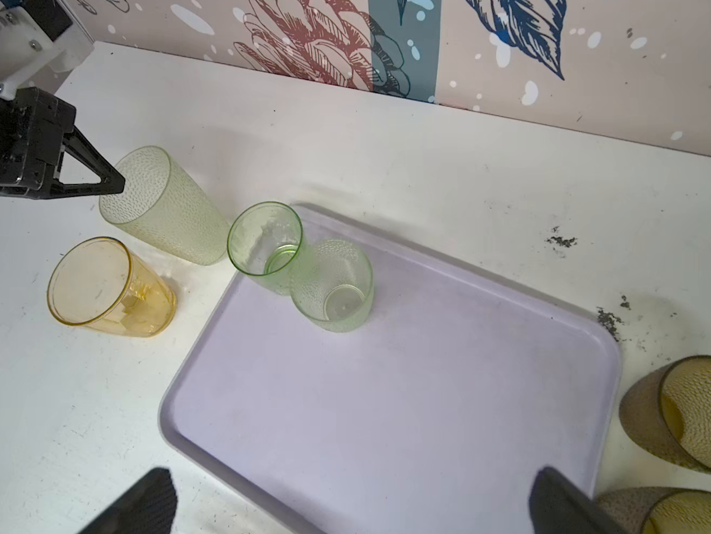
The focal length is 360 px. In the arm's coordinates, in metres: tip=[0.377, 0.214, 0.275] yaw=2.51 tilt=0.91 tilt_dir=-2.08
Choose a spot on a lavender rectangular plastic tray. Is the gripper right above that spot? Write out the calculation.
Lavender rectangular plastic tray: at (388, 432)
Where the gripper would land: (395, 463)
Offset right in the image ≈ -0.005 m
Offset up in the image ≈ 0.024 m
Image right, in the arm's axes = (cos(yaw), sin(yaw)) = (cos(2.51), sin(2.51)) = (-0.807, 0.590)
Image up, in the arm's axes = (-sin(yaw), cos(yaw)) = (-0.590, -0.807)
Move = offset right · image right + offset up · image up = -0.005 · (-0.807, 0.590) + 0.024 · (-0.590, -0.807) = (-0.010, -0.022) m
Goal = tip + move = (0.377, 0.214) + (-0.010, -0.022) = (0.367, 0.192) m
Length of the move = √((-0.010)² + (-0.022)²) = 0.024 m
Lined up (within 0.02 m)? 0.024 ≥ 0.02, so no
